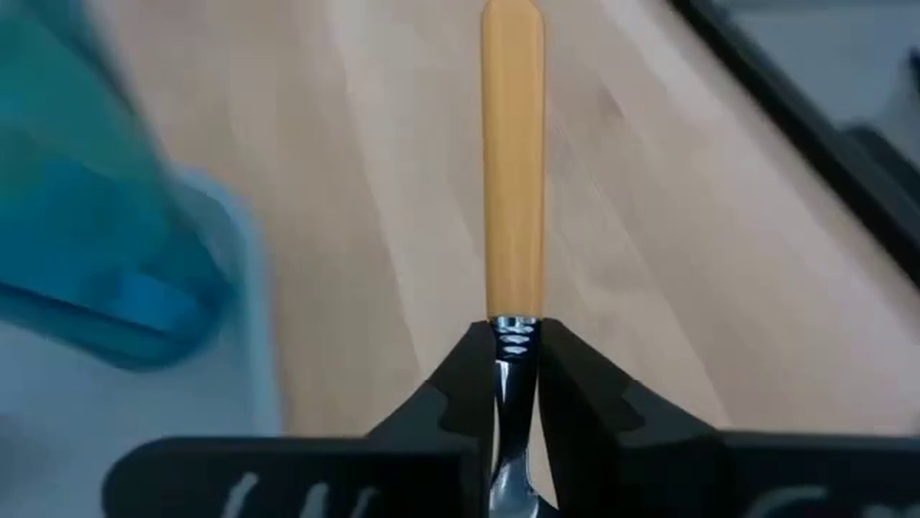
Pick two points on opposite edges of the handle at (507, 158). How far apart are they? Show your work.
Actual size ≈ 1.2 cm
Edges: (485, 158), (542, 158)
Size in pixels = 542 - 485 = 57 px
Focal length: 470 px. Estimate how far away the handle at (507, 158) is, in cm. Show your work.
Depth = focal length · actual size / size in pixels = 470 · 1.2 / 57 = 9.9 cm
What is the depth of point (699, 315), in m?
0.245
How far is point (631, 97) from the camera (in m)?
0.335
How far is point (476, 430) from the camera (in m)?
0.062
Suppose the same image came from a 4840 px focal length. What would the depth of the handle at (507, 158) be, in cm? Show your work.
Depth = focal length · actual size / size in pixels = 4840 · 1.2 / 57 = 101.9 cm
